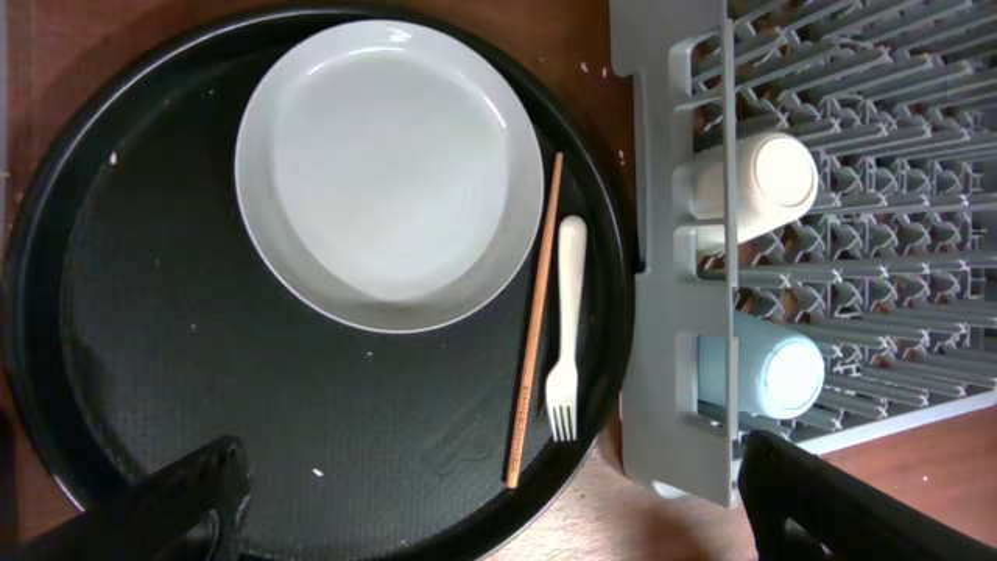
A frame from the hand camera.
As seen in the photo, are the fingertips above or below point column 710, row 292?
Below
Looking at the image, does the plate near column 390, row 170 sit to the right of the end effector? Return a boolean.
False
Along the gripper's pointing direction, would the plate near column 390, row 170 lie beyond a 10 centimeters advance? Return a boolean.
True
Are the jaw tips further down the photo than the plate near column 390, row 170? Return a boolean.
True
